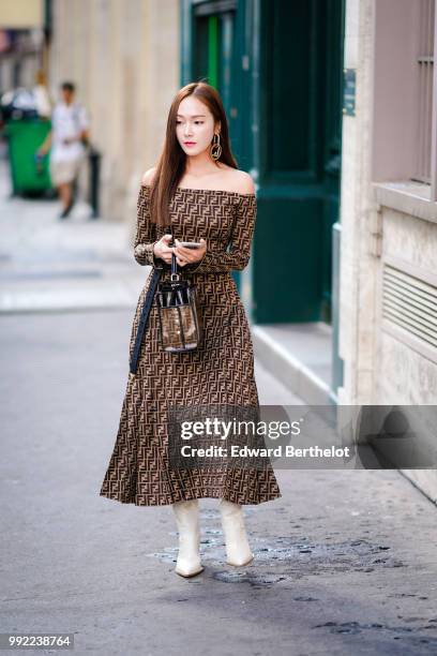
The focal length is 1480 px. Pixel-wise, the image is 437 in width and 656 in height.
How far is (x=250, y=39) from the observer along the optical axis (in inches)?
422

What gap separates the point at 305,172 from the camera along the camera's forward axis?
10.8m

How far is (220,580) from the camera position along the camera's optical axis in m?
5.76

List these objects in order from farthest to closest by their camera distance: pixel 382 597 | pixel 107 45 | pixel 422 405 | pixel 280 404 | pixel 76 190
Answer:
1. pixel 76 190
2. pixel 107 45
3. pixel 280 404
4. pixel 422 405
5. pixel 382 597

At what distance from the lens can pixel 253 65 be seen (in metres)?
10.7

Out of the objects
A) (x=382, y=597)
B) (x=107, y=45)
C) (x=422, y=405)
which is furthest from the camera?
(x=107, y=45)

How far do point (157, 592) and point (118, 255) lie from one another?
38.8ft

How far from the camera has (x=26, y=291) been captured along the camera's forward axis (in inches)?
560

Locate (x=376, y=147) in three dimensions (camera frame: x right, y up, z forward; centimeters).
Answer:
(80, 91, 750)

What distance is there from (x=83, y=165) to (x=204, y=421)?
20338 mm

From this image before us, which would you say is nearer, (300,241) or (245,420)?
(245,420)

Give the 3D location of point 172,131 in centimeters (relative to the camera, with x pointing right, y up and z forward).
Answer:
(-17, 76, 568)

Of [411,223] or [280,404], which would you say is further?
[280,404]

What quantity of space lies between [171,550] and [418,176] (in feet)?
8.17

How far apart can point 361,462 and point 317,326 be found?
3262 mm

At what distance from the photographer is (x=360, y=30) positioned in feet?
24.6

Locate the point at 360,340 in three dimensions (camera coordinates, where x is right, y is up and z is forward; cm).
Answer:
(75, -6, 780)

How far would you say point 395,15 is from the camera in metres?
7.36

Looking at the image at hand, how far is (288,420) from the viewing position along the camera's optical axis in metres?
8.73

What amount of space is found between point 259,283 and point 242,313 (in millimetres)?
4957

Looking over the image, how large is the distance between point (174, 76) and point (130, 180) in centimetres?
357

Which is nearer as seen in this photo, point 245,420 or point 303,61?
point 245,420

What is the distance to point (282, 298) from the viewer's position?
1084cm
